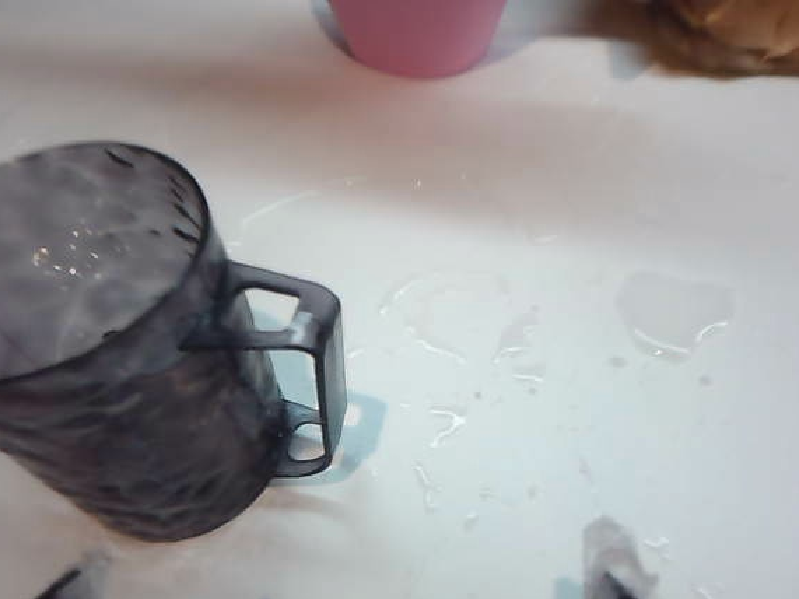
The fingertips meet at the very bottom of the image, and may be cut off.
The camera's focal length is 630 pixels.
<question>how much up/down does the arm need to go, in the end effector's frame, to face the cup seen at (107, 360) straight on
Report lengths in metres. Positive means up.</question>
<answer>0.009</answer>
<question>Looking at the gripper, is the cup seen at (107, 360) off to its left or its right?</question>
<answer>left</answer>
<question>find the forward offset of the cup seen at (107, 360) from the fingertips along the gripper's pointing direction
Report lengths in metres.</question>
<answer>0.045</answer>
